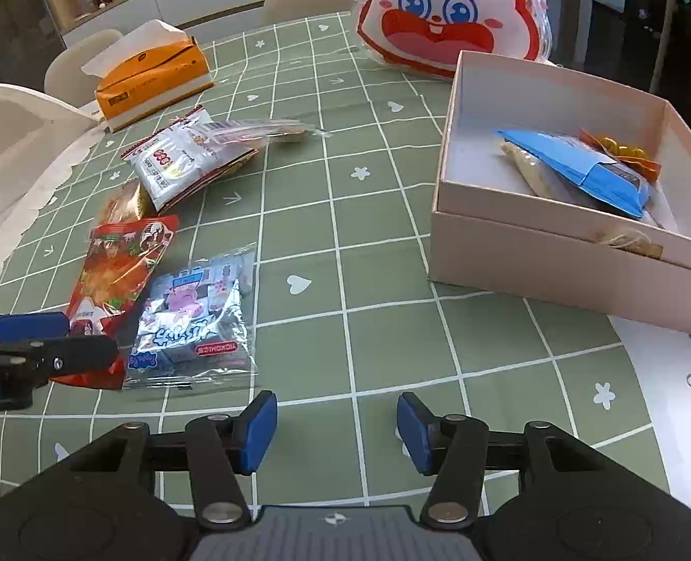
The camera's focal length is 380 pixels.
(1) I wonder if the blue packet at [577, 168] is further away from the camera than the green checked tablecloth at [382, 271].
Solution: No
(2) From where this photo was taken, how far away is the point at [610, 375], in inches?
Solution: Approx. 6.2in
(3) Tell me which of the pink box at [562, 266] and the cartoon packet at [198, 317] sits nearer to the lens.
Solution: The pink box
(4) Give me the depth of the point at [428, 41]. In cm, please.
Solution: Approx. 34.2cm
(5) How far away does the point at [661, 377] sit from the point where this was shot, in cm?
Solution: Approx. 15.0cm
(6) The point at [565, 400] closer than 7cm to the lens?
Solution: No
